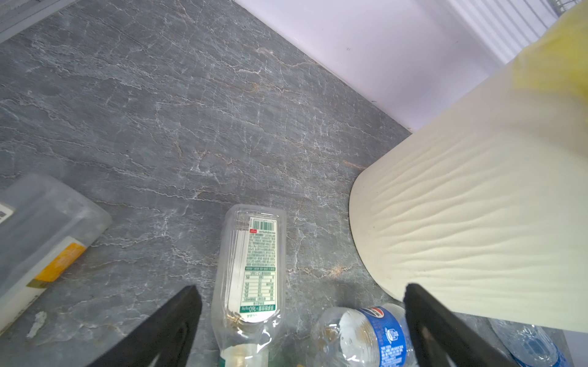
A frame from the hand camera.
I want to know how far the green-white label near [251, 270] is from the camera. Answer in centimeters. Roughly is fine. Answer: 18 cm
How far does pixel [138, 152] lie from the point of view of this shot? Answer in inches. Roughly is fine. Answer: 9 in
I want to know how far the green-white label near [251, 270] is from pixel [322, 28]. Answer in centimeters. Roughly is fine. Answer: 44 cm
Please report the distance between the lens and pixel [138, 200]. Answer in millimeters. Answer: 205 mm
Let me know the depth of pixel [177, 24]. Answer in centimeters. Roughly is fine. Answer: 30 cm
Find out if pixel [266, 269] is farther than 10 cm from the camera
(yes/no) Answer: yes
